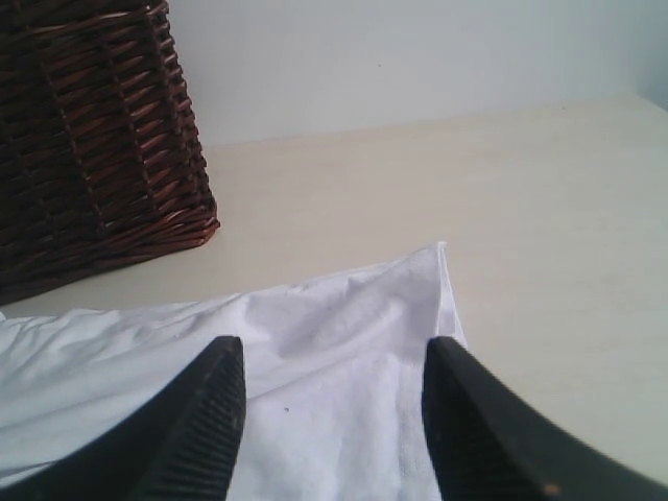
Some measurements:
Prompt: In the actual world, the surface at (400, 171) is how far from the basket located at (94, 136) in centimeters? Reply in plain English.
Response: Straight line: 30.7 cm.

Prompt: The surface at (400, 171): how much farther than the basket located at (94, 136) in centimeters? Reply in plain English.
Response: By about 16.3 cm.

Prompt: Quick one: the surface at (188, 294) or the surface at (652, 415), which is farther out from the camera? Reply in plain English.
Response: The surface at (188, 294) is farther.

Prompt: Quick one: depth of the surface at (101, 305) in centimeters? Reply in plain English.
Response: Roughly 43.0 cm.

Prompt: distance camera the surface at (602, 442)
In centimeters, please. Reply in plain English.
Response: It's 28.6 cm away.

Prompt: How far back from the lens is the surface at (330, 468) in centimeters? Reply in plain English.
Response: The camera is 28.9 cm from the surface at (330, 468).

